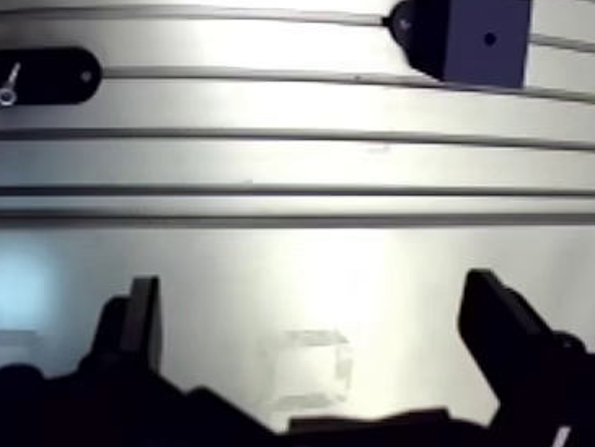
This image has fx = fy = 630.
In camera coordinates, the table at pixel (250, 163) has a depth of 20.8 inches.
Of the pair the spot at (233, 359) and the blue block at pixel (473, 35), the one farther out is the spot at (233, 359).
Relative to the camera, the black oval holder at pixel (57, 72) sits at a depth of 17.6 inches.
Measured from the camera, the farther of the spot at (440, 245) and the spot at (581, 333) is the spot at (581, 333).
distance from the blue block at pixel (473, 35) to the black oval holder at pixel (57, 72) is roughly 12.6 inches
